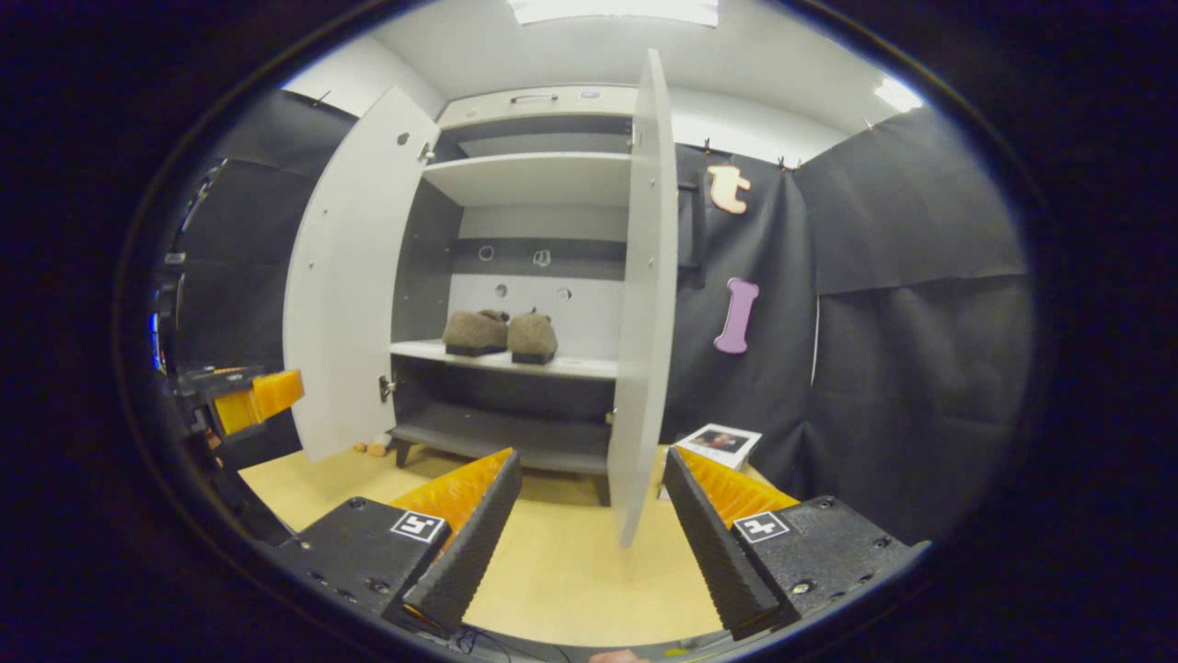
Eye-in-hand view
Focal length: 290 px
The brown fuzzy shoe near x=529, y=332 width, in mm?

79mm

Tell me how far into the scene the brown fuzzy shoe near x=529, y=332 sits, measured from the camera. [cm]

44.7cm

